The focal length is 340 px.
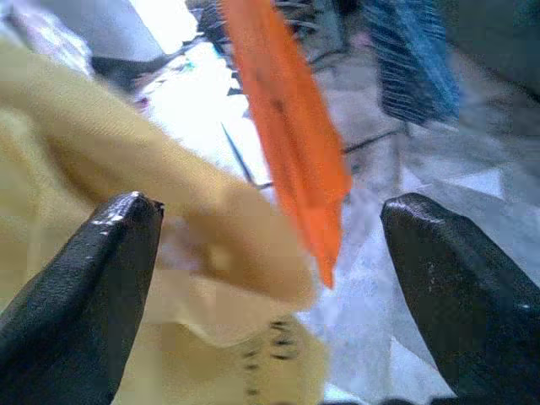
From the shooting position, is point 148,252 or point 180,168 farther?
point 180,168

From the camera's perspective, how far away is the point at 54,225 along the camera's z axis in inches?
3.87

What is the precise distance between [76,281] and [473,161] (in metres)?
1.091

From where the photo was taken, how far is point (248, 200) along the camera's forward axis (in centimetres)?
13.6

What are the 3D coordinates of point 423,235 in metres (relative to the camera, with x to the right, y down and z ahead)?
(0.036, 0.009, 0.079)

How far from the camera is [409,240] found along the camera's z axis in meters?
0.086

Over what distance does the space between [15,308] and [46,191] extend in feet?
0.171

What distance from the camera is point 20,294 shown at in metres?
0.061

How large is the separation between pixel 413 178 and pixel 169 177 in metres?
1.005

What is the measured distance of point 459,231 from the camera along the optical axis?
73mm

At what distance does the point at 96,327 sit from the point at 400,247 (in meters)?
0.075

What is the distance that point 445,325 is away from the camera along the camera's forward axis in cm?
7.3

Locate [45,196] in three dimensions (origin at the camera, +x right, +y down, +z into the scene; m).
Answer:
(-0.066, -0.001, 0.100)

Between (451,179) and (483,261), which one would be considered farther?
(451,179)

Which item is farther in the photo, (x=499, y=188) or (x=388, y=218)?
(x=499, y=188)

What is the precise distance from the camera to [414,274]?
0.281 feet

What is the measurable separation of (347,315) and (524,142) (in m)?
0.678

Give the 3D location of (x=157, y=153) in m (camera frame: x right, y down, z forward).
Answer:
(-0.039, -0.015, 0.118)

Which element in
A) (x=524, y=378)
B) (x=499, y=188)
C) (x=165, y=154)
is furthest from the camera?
(x=499, y=188)

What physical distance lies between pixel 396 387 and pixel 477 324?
78.0cm

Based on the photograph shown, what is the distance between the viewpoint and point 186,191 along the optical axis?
0.125m

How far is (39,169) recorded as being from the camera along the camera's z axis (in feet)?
0.334

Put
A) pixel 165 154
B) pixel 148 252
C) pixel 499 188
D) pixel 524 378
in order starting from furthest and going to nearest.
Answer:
pixel 499 188 → pixel 165 154 → pixel 148 252 → pixel 524 378
